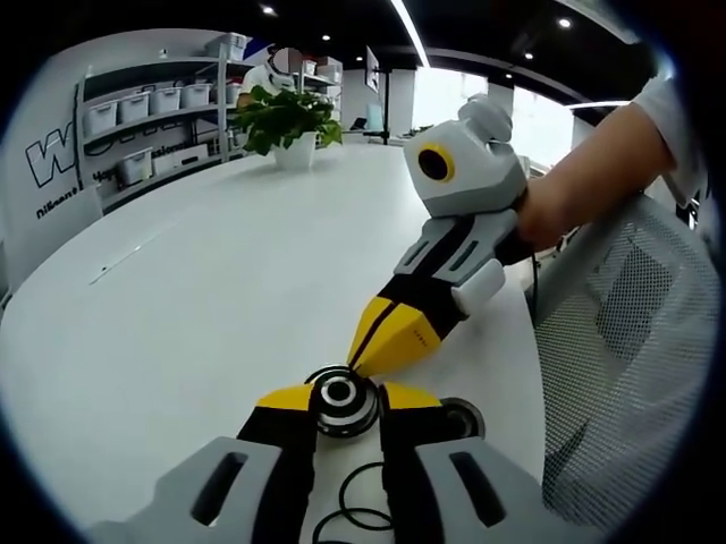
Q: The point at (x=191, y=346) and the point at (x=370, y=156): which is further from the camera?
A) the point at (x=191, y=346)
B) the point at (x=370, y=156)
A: B) the point at (x=370, y=156)
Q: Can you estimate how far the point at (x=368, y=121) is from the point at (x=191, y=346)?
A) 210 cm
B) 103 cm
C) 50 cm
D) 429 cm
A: A) 210 cm
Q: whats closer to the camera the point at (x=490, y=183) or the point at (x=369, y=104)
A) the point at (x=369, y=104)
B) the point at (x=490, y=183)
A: B) the point at (x=490, y=183)
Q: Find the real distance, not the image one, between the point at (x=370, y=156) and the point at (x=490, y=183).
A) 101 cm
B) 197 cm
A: A) 101 cm
